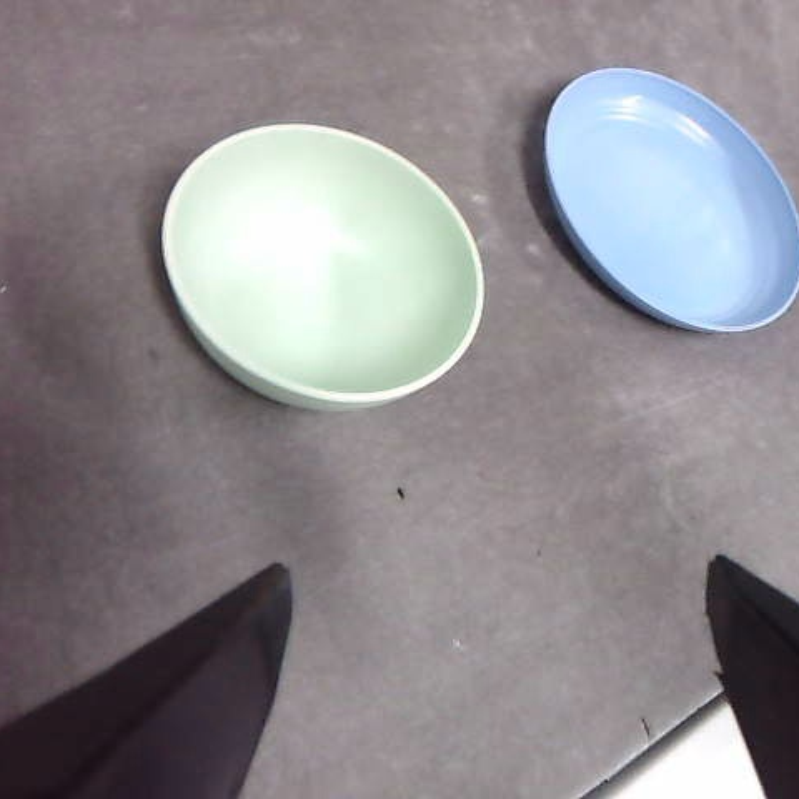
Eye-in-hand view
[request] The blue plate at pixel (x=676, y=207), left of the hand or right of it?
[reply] Right.
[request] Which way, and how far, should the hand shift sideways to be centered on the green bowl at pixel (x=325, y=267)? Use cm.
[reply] Left: 8.9 centimetres.
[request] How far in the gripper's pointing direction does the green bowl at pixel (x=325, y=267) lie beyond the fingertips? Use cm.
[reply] 27.1 centimetres.
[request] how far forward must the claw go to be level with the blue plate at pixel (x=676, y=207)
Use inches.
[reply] 16.7 inches.
